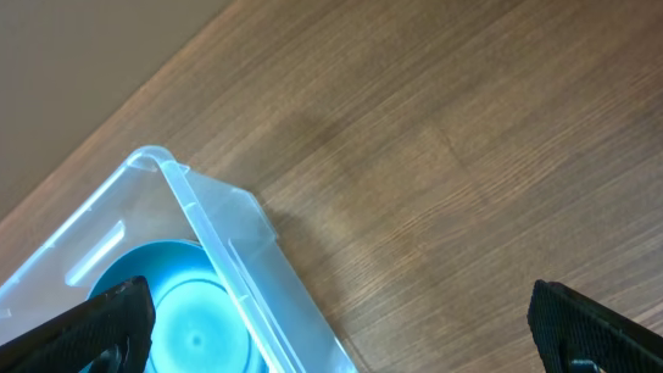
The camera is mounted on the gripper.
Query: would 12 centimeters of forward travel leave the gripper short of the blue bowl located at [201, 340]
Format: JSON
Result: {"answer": true}
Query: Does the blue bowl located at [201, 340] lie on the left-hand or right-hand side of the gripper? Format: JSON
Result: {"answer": "left"}
